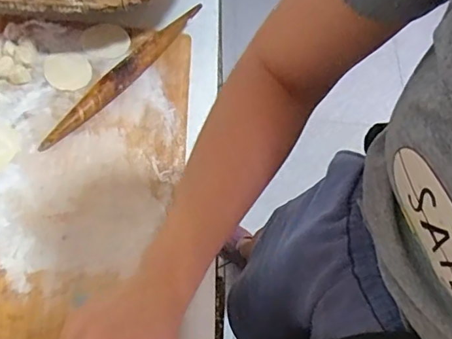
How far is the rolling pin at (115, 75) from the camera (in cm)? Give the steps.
Opposite edges: (42, 151), (196, 4)
Actual span ≈ 30.1 cm
Apparent span = sqrt((196 - 42)^2 + (151 - 4)^2) = 213 px
Focal length ≈ 490 px
Distance = focal length * actual span / apparent span = 490 * 30.1 / 213 = 69.2 cm
